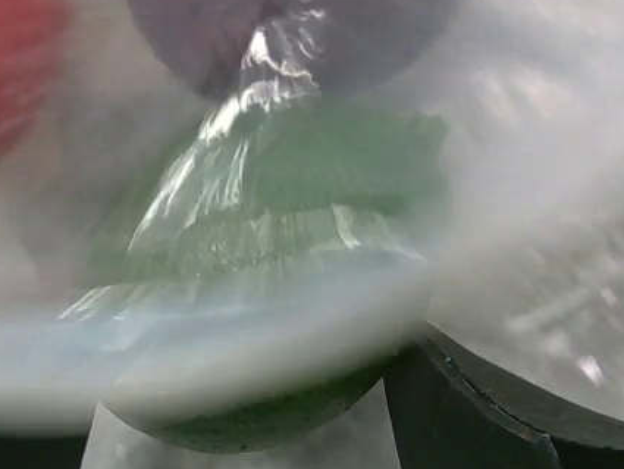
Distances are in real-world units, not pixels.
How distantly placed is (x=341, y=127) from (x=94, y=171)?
0.255 feet

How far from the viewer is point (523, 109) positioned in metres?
0.172

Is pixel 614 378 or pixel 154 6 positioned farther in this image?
pixel 154 6

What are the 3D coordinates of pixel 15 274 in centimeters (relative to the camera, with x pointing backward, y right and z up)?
(-17.3, -9.3, -1.2)

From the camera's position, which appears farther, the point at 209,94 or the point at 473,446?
the point at 209,94

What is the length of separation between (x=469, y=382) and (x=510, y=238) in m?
0.081

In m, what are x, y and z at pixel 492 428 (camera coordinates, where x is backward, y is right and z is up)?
(-0.079, 0.024, -0.026)

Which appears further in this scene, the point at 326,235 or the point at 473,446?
the point at 326,235

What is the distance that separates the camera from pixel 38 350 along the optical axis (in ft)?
0.345

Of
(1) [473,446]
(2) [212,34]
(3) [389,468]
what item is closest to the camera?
(1) [473,446]

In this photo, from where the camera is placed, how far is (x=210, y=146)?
17.1cm

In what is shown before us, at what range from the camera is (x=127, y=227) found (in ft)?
0.558

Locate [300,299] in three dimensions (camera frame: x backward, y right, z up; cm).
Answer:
(-15.9, -0.4, -1.8)

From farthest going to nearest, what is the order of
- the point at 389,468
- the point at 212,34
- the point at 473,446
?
the point at 212,34, the point at 389,468, the point at 473,446

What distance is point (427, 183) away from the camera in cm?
16.9

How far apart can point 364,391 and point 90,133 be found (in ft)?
0.376

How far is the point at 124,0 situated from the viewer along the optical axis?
0.180 meters

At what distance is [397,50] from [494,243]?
0.208ft

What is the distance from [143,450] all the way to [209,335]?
0.043 metres

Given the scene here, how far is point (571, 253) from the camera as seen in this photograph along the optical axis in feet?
0.541

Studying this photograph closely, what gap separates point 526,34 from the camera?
6.87 inches

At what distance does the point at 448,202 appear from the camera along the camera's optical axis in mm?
169

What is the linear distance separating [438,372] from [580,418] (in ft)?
0.083
